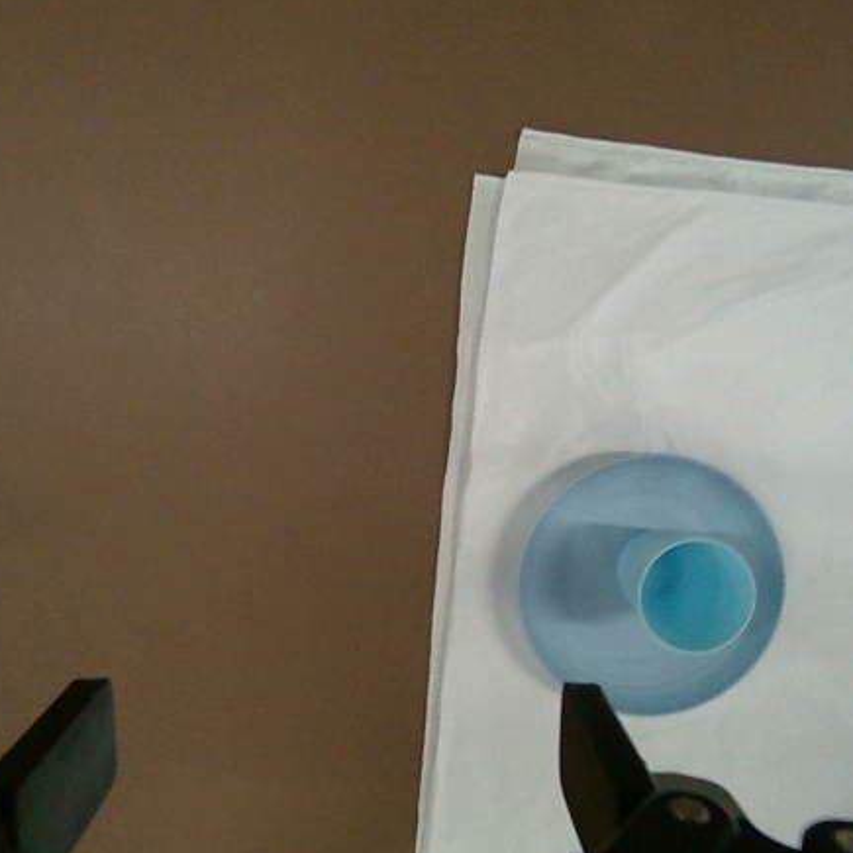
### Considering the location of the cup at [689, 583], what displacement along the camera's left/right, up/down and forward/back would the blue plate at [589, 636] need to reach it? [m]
Right: 0.063 m, up: 0.046 m, back: 0.033 m

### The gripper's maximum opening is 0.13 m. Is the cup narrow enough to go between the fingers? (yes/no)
Yes

